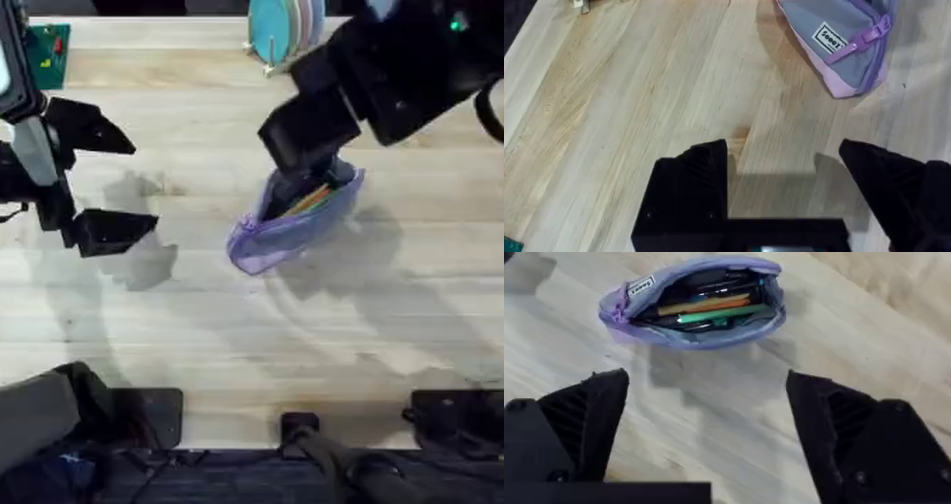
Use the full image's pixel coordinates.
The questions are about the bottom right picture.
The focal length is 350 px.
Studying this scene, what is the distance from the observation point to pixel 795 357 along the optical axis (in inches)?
18.88

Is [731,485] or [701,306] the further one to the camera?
[731,485]

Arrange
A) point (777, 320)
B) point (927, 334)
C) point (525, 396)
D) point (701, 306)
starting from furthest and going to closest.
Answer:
point (927, 334)
point (525, 396)
point (701, 306)
point (777, 320)

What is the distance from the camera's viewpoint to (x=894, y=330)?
19.19 inches

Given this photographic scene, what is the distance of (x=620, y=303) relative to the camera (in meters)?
0.361

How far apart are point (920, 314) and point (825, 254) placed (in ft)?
0.517

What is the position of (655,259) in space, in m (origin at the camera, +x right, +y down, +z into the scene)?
(-0.092, -0.150, 0.431)

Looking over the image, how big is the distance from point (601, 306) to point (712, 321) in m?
0.134

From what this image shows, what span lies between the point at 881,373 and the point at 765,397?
16.6 cm

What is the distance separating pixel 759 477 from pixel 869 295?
29.4cm

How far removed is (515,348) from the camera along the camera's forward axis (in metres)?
0.434

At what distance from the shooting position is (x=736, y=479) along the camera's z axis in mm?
508

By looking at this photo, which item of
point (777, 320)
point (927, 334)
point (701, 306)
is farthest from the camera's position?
point (927, 334)

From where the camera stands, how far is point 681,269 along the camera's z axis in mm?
349

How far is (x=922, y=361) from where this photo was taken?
1.645 feet

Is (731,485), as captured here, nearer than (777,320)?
No

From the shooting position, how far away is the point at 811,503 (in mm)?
530

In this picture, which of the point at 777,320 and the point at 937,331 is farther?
the point at 937,331

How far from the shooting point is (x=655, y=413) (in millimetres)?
474

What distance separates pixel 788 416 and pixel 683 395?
15.0 cm

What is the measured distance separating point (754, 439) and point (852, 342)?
0.188 meters

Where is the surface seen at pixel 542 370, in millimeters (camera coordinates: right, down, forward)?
(-242, -9, 444)

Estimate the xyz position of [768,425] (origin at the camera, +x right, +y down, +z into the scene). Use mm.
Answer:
(56, 65, 496)
